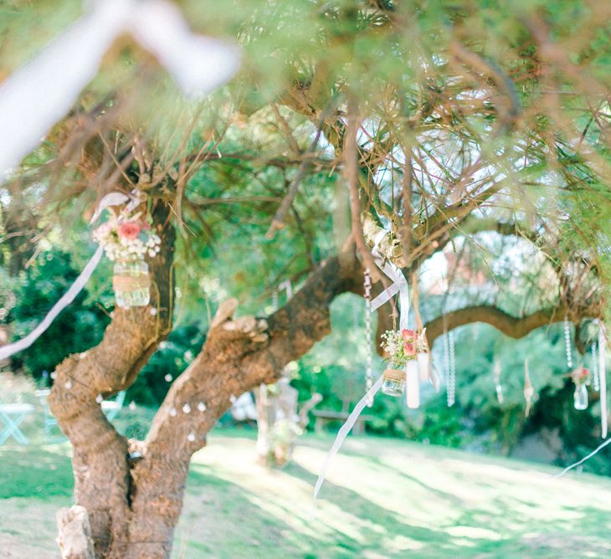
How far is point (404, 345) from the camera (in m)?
3.17
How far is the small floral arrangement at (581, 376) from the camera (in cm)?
521.7
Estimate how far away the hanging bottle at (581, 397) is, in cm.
501.2
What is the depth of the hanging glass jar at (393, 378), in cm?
319.1
